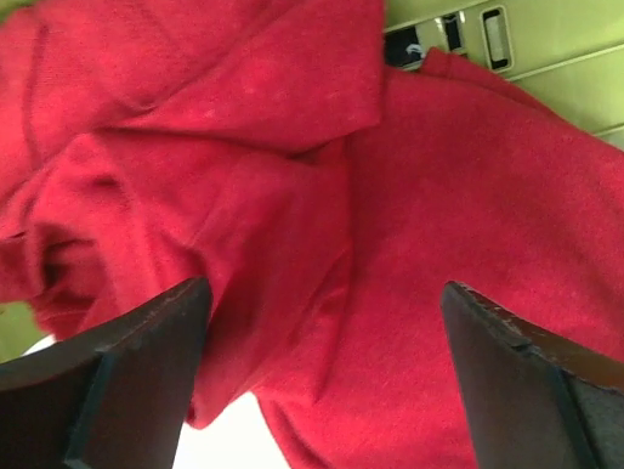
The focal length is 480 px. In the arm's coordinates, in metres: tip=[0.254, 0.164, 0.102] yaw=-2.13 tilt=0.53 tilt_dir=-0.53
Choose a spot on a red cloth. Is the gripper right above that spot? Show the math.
Red cloth: pixel (193, 113)
Going straight down, the gripper lands at: (327, 272)
Gap right in the image ≈ -0.045 m
Gap up in the image ≈ 0.053 m
Image right, in the arm's axes = (cos(yaw), sin(yaw)) = (cos(-2.13), sin(-2.13)) = (-0.531, -0.848)
Image up, in the arm's axes = (-sin(yaw), cos(yaw)) = (0.848, -0.531)
Move = gap right * image right + gap up * image up = -0.045 * (-0.531, -0.848) + 0.053 * (0.848, -0.531) = (0.069, 0.010) m
New position = tip + move = (0.254, 0.164) + (0.069, 0.010) = (0.323, 0.174) m
Distance to move = sqrt(0.069^2 + 0.010^2) = 0.070 m
Lined up (within 0.02 m)? 0.070 >= 0.02, so no
